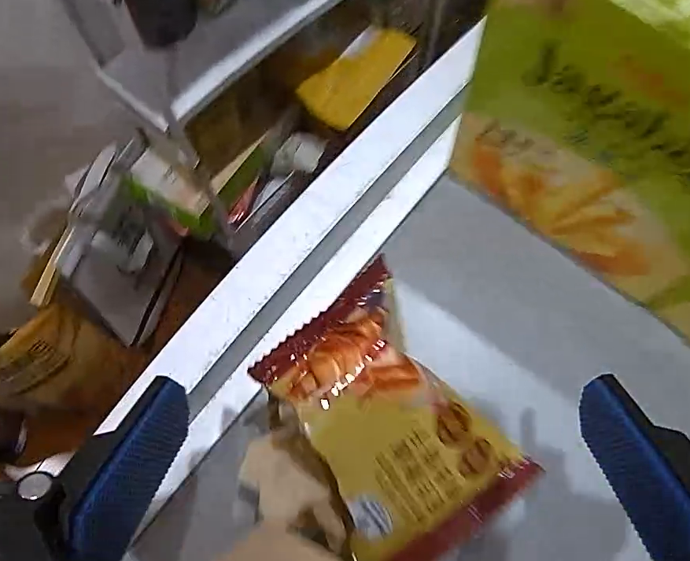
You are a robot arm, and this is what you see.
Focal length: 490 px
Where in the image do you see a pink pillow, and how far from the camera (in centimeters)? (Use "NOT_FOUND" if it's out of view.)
NOT_FOUND
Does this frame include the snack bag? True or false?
true
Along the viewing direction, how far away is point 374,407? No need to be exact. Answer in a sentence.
The depth of point 374,407 is 13 cm.
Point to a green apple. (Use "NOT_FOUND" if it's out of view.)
NOT_FOUND
